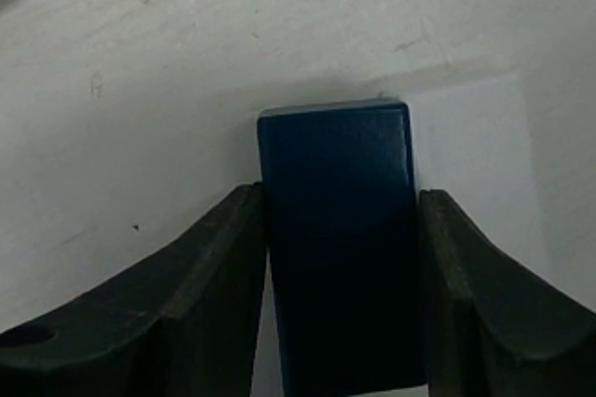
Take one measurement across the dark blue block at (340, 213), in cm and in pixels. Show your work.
Real size ~ 5.9 cm
Endpoints: (330, 104), (359, 394)
Size in the image = sqrt((359 - 330)**2 + (394 - 104)**2) = 291 px
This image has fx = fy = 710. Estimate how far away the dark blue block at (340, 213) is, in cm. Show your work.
Distance = focal length * real size / size in the image = 710 * 5.9 / 291 = 14.4 cm
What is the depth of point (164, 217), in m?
0.161
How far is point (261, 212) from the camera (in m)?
0.135
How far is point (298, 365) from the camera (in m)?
0.143
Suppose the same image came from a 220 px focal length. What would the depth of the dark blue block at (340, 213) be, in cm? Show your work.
Distance = focal length * real size / size in the image = 220 * 5.9 / 291 = 4.5 cm
